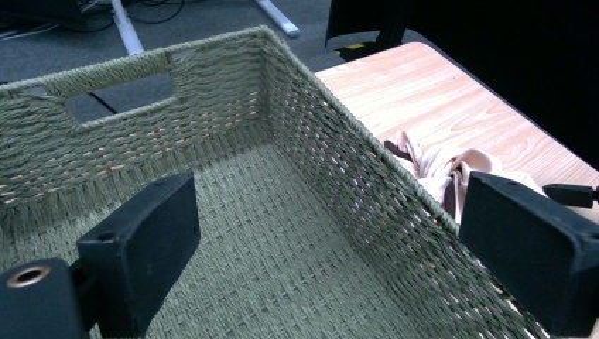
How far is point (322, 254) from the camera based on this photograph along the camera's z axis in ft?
0.904

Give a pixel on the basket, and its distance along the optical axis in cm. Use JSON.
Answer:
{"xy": [297, 133], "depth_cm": 29.7}

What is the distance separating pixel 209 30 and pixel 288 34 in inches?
15.94

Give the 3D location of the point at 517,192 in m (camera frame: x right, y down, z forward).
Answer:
(0.057, 0.006, 0.080)

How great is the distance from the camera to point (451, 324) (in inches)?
8.27

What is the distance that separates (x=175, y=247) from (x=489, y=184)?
0.088 meters

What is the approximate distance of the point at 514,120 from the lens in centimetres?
42.8

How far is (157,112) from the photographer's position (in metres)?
0.277

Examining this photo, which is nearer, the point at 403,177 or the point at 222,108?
the point at 403,177

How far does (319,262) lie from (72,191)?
9.39 inches

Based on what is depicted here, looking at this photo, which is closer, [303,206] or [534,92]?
[303,206]

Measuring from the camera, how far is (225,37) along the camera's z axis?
26.0 centimetres

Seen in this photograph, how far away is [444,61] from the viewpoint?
49.1 centimetres

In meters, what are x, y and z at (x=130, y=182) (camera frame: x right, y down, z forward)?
(-0.165, 0.013, 0.297)

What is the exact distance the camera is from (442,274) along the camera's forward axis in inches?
7.75

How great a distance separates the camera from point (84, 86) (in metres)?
0.223

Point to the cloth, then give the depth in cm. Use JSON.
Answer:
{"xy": [442, 170], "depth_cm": 26.9}

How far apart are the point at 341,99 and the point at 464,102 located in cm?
18.2

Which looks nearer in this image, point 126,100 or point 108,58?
point 126,100
